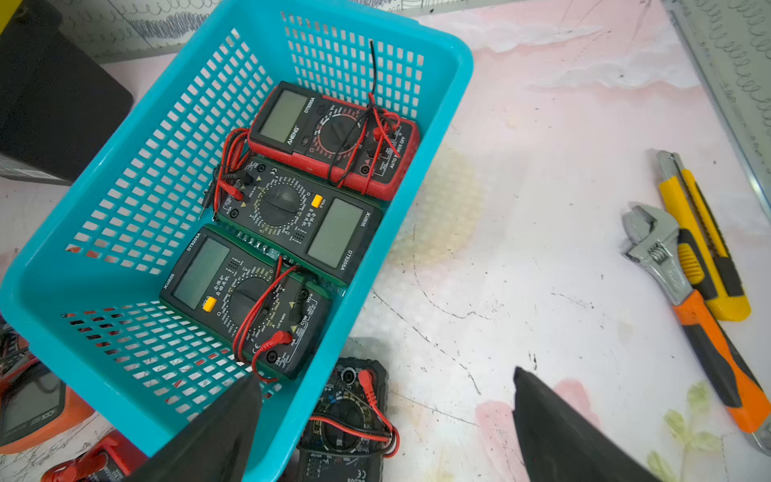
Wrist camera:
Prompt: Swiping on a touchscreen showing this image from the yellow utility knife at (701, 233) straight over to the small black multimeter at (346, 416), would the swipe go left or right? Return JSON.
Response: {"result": "left"}

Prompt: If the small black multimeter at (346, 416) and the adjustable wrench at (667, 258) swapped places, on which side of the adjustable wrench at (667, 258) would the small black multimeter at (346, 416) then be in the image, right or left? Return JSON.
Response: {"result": "right"}

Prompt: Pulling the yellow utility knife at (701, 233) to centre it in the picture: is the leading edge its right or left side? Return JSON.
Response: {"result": "left"}

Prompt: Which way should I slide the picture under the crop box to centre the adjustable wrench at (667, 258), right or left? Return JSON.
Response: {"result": "left"}

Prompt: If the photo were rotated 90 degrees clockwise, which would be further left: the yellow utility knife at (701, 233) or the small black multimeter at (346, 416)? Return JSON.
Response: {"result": "the small black multimeter"}

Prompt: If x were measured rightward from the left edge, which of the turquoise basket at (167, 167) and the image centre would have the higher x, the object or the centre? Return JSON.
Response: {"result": "the centre"}

